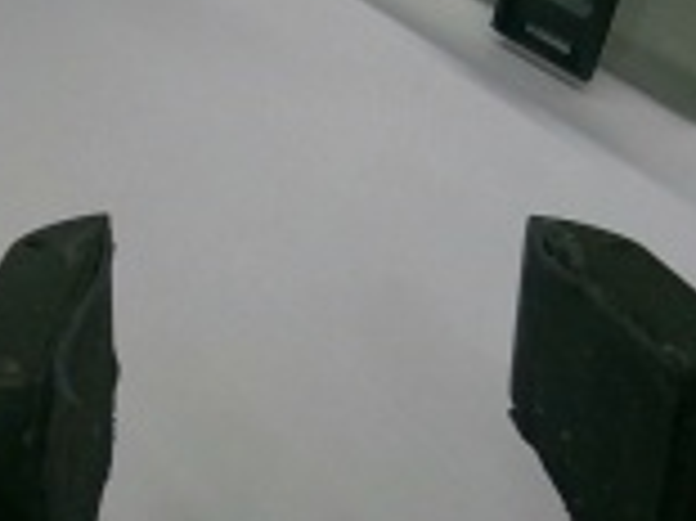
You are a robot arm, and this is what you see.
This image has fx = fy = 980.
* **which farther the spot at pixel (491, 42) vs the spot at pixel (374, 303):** The spot at pixel (491, 42)
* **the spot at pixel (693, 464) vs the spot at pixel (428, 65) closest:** The spot at pixel (693, 464)
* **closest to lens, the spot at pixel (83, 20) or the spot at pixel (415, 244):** The spot at pixel (415, 244)
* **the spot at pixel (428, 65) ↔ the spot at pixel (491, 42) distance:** 0.018 m
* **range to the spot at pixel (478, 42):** 0.237 m
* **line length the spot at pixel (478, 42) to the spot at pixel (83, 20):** 0.098 m
